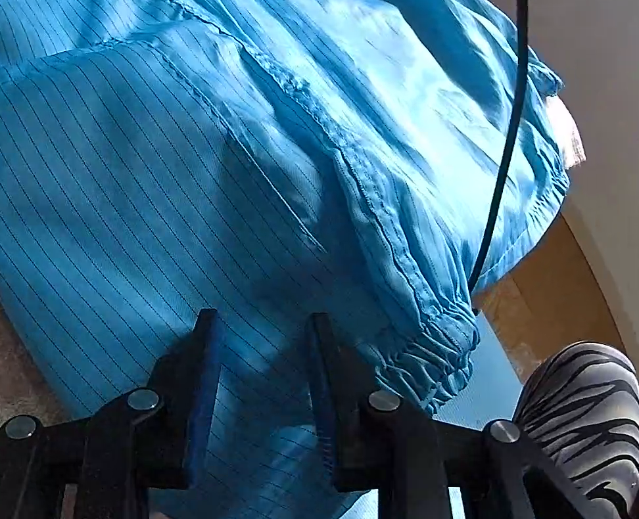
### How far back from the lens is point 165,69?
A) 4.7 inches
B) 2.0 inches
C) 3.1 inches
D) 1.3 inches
A

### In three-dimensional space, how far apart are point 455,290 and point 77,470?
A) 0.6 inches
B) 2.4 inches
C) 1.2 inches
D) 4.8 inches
D

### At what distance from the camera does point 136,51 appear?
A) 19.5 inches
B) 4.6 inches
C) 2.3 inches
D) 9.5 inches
B

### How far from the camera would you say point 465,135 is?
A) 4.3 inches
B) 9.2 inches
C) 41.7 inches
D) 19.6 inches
B

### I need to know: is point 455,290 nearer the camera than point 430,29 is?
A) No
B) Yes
B

